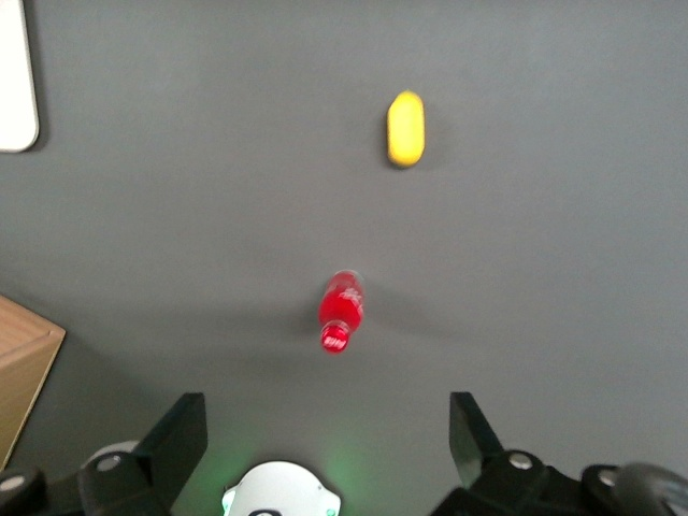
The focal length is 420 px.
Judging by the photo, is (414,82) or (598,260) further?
(598,260)

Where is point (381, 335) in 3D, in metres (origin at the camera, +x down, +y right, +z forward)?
(0.113, 0.047, 0.603)

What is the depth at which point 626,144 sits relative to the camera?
0.54 m

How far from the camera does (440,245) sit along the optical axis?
0.57m

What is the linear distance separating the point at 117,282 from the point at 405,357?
43.5 centimetres

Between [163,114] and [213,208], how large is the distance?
13.8 cm

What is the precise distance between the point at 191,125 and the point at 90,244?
0.23 m

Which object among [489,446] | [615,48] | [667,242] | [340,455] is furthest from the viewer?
[340,455]

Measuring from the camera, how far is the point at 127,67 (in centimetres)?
53.8

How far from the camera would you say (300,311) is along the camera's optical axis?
0.60 m

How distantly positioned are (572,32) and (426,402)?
1.762 feet

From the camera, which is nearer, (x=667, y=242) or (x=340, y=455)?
(x=667, y=242)

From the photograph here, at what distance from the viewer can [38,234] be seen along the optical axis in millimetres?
589

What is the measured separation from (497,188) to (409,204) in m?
0.12

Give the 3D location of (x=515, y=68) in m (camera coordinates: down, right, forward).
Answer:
(-0.242, 0.212, 0.523)

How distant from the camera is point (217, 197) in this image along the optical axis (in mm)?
569

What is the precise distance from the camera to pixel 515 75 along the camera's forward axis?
525mm

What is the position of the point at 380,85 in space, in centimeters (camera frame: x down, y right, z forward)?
(-22.3, 4.0, 53.3)

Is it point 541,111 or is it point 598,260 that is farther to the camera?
point 598,260

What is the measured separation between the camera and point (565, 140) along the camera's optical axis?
1.769ft

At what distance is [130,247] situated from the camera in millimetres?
588

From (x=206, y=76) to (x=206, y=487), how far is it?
0.62 m

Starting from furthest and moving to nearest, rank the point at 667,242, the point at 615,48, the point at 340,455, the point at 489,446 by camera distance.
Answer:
the point at 340,455
the point at 667,242
the point at 615,48
the point at 489,446
